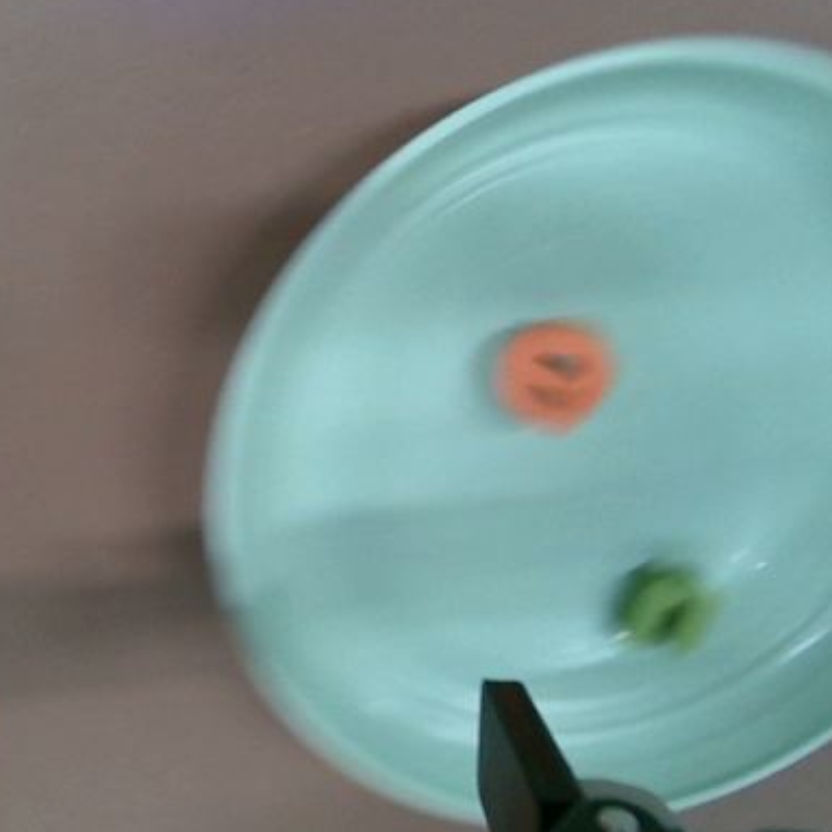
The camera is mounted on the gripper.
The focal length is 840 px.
Question: does the gripper need to shift right to line up with the green plate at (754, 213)
Reply YES or NO.
Answer: YES

Question: From this vantage point, how far off is the green plate in inches?
Answer: approximately 7.7 inches

